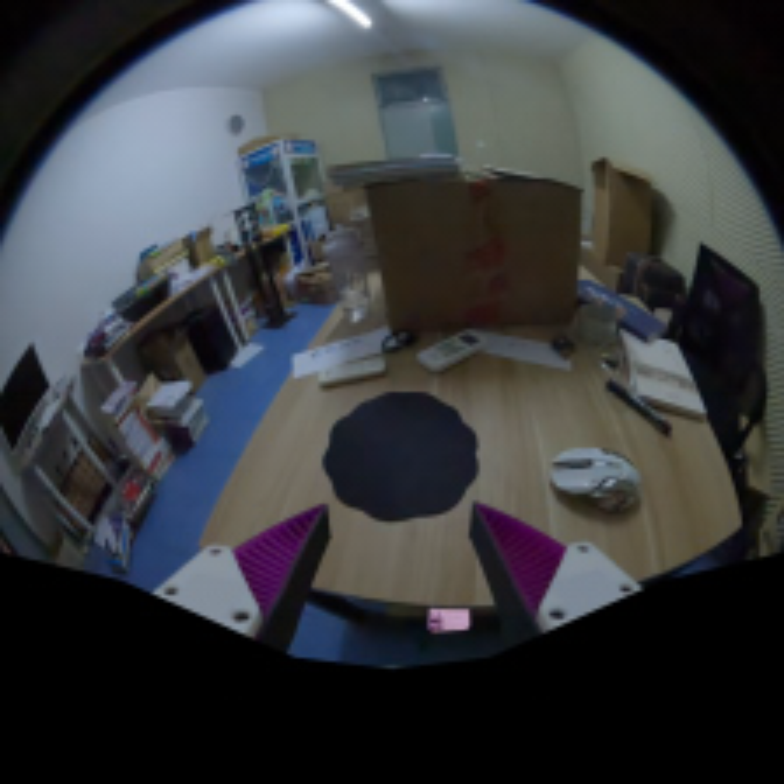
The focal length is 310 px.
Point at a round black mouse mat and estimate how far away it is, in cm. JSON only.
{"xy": [404, 453], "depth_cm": 39.4}
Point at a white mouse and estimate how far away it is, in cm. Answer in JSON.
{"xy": [593, 477], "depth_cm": 27.6}
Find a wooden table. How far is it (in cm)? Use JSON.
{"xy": [526, 421], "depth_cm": 40.2}
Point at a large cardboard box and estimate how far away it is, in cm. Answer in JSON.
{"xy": [470, 246], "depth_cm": 50.3}
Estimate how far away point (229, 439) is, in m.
1.495
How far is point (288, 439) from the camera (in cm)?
44.5
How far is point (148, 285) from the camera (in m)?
1.444
